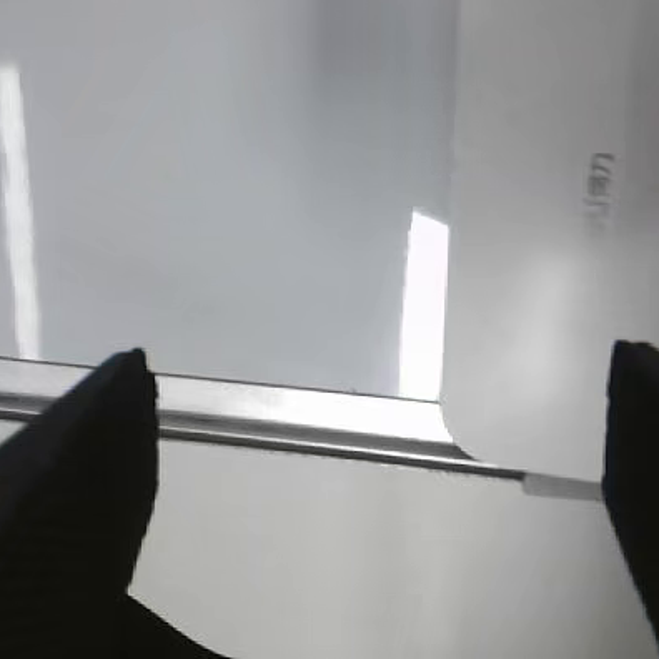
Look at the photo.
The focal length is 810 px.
need to line the fingers up with the eraser at (606, 177), which way, left or right? Return JSON. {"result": "right"}
How much farther forward along the approach axis is the eraser at (606, 177) than the fingertips in millimeters? Return JSON. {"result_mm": 64}
